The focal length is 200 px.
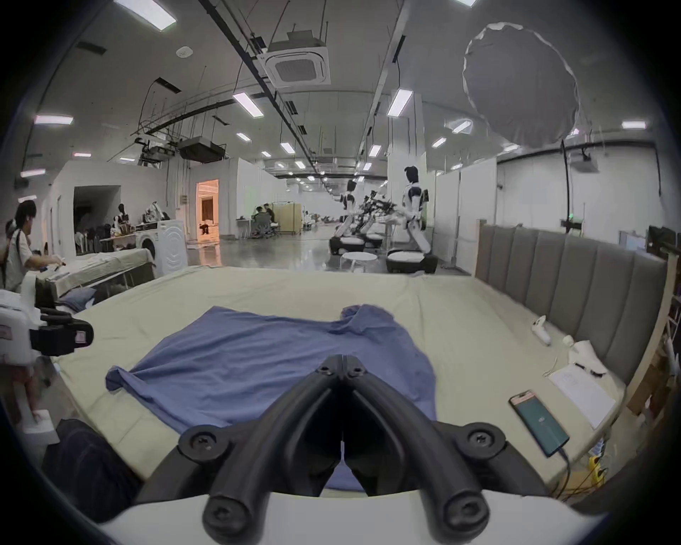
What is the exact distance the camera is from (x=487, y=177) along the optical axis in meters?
2.113

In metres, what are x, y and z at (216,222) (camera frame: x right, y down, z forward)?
(-4.889, -2.000, 6.859)

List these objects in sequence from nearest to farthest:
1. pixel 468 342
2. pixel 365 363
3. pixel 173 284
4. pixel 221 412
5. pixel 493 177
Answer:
1. pixel 221 412
2. pixel 365 363
3. pixel 468 342
4. pixel 173 284
5. pixel 493 177

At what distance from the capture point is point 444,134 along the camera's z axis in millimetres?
6402

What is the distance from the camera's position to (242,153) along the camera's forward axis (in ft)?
23.945

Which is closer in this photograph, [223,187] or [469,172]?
[469,172]

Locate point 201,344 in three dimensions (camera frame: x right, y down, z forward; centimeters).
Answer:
(-35.1, 18.0, 41.1)

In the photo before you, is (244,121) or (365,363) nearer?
(365,363)

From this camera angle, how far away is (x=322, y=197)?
7.955 metres

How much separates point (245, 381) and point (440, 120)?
887.8 cm

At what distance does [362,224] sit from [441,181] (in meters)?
2.430

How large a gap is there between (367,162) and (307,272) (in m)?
8.162

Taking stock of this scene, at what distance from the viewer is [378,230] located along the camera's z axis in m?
5.528

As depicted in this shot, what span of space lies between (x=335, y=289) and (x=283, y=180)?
27.257 ft

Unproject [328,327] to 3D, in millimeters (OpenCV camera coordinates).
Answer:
(-33, 152, 547)

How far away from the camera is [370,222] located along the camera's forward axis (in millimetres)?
5171

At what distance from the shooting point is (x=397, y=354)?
436mm

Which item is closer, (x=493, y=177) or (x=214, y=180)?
(x=493, y=177)

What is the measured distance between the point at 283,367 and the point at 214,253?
5040mm

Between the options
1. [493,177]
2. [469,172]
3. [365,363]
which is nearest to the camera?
[365,363]

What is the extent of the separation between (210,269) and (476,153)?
11011 mm

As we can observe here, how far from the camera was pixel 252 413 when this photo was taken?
25.8 centimetres

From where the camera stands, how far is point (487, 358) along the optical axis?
15.33 inches
